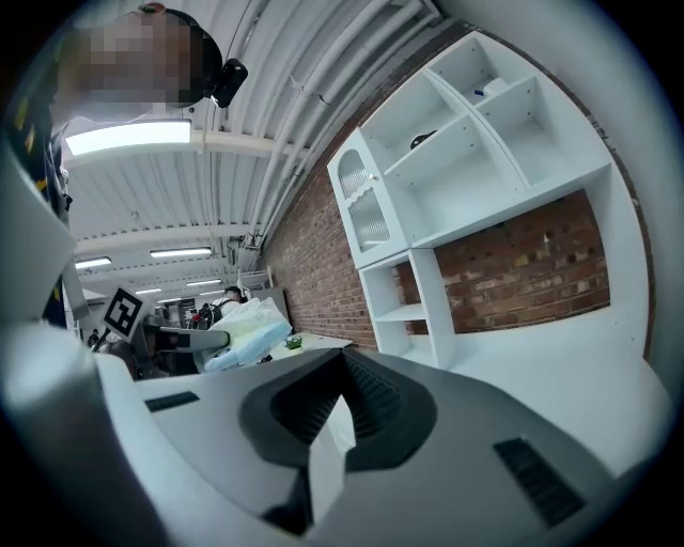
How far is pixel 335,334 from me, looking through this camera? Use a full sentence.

Relative to the camera, pixel 335,334 sits at a depth of 160.5 centimetres.

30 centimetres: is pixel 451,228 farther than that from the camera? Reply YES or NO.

YES

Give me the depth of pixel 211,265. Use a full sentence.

The distance from the camera to pixel 211,265 is 390.9 centimetres.

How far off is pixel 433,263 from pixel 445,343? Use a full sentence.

The vector from pixel 445,343 to pixel 433,263 has a length of 34.3 centimetres.

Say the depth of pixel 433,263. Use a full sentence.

Pixel 433,263 appears at a camera distance of 65.7 centimetres.

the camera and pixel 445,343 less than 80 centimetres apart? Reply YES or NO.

YES

